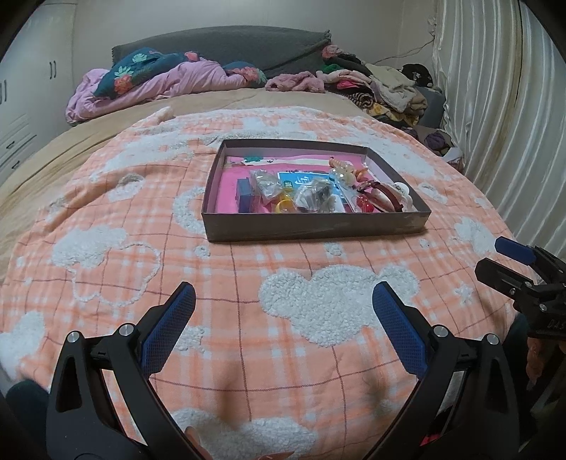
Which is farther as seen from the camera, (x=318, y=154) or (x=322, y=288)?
(x=318, y=154)

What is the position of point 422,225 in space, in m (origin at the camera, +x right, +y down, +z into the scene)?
(0.206, 0.000, 0.272)

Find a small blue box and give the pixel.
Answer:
(244,197)

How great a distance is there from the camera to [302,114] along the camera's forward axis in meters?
0.731

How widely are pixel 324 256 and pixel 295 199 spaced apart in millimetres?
71

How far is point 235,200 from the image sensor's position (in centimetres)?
29.4

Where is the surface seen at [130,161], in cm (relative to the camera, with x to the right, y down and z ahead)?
(-33.5, -13.9, 37.9)

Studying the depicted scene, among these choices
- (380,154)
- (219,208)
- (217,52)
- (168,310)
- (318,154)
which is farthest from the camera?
(217,52)

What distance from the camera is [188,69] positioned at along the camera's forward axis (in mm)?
1057

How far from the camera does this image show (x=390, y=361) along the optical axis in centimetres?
15.0

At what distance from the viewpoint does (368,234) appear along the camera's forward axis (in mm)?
264

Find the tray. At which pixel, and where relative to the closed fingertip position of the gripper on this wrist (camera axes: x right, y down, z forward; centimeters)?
(314,228), offset (3.6, -3.1, 11.2)

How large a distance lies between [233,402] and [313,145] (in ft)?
1.389

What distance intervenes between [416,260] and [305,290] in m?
0.158

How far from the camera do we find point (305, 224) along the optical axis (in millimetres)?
237

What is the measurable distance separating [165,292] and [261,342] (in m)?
0.101

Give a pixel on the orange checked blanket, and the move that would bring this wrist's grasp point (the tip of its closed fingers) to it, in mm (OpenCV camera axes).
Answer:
(105, 247), offset (-216, -7, 71)

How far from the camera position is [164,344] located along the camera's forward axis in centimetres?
7.0

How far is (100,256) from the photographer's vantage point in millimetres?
190

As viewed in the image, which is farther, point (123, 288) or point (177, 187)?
point (177, 187)

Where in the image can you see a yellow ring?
(283, 207)
